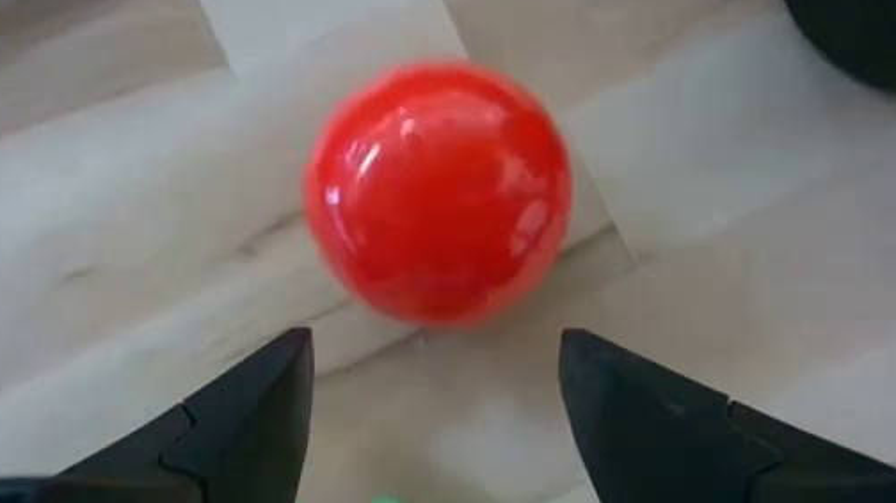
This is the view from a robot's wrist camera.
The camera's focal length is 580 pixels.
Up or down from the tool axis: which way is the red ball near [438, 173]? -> Go up.
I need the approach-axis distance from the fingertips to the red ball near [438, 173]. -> 9 mm along the approach axis.
